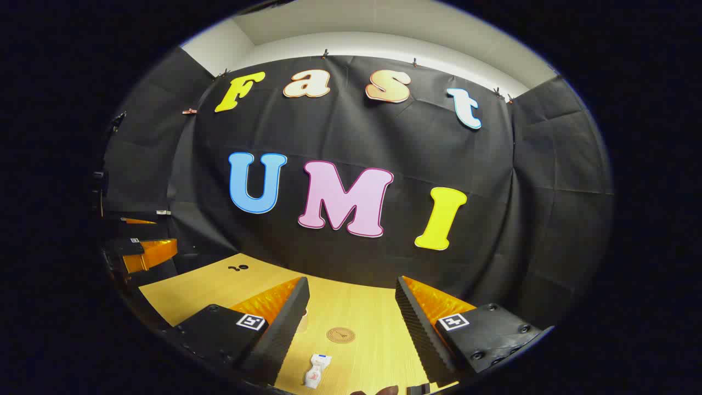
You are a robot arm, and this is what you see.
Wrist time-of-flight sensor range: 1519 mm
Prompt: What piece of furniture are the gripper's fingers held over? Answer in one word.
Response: Table

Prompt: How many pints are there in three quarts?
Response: Six pints

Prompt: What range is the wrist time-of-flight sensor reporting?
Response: 1519 mm

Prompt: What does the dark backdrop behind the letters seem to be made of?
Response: It seems to be made of black fabric.

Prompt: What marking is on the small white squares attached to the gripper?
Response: A black-and-white square tag pattern

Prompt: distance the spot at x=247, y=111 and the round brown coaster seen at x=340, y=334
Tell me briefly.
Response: About 44.8 inches.

